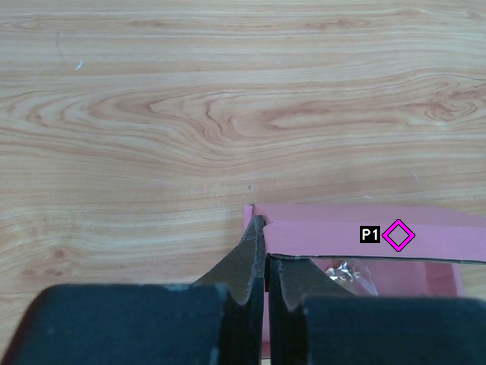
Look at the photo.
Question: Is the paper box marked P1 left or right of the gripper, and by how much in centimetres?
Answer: About 4.9 centimeters right, I think.

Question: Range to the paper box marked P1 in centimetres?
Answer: About 12.1 centimeters from the camera.

